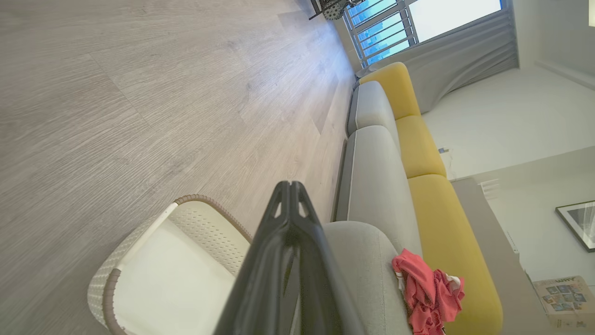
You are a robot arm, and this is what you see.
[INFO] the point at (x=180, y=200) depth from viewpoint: 38 cm
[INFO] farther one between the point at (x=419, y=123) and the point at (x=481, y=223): the point at (x=419, y=123)
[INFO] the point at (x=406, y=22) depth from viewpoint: 325 cm
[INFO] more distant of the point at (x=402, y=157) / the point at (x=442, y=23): the point at (x=442, y=23)
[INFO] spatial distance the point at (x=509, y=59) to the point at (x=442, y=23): 105 cm
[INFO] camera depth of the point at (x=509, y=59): 302 cm
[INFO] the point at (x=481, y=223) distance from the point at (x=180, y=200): 206 cm
